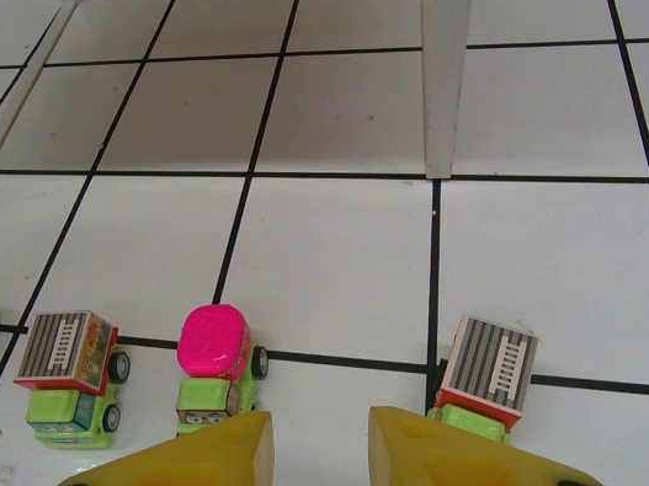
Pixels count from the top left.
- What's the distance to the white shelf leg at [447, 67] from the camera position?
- 18.7 cm.
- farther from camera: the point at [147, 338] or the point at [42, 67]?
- The point at [42, 67].
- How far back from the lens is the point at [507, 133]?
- 25.8 cm.
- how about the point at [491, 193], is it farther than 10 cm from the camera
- Yep.
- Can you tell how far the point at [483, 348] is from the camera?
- 16.3 cm.
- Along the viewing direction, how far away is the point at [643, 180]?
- 23.2 cm.
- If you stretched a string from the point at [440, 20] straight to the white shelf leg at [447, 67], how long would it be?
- 2.1 cm.
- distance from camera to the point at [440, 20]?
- 17.1 cm.
